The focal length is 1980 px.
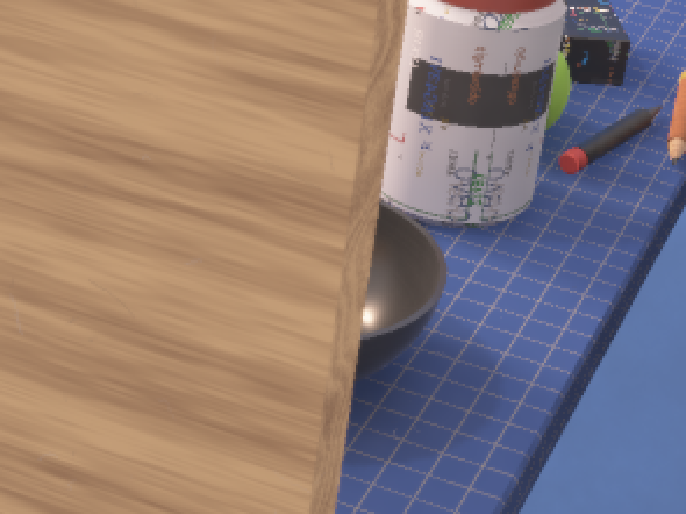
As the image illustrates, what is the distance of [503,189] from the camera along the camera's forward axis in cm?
92.7

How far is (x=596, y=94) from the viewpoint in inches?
42.96

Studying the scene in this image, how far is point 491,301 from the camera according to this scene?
88.2 cm

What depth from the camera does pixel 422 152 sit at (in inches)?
36.07

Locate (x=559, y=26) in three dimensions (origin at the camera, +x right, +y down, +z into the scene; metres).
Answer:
(0.099, -0.105, 0.904)

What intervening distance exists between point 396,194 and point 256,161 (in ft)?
1.740

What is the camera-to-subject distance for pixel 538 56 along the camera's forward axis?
898mm

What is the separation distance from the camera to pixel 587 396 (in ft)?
5.356

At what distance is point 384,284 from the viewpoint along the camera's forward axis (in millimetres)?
841

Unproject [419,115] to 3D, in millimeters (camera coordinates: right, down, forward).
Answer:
(35, -65, 909)

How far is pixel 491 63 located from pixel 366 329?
0.142 m

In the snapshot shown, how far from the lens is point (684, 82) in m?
1.094
